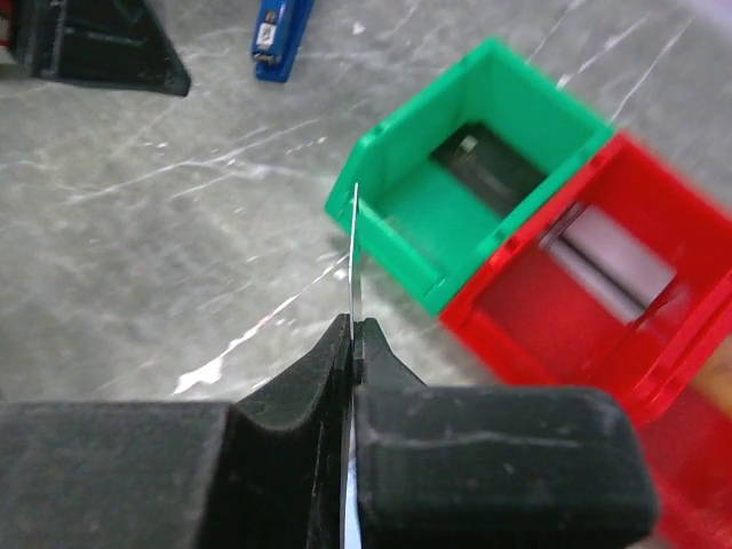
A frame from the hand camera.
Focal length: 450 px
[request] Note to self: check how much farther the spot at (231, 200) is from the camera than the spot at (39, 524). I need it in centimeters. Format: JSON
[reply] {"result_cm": 35.7}
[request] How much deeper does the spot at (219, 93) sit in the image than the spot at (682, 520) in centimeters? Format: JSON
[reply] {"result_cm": 15.0}
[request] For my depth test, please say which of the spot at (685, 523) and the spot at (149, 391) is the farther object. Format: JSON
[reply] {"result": "spot at (149, 391)"}
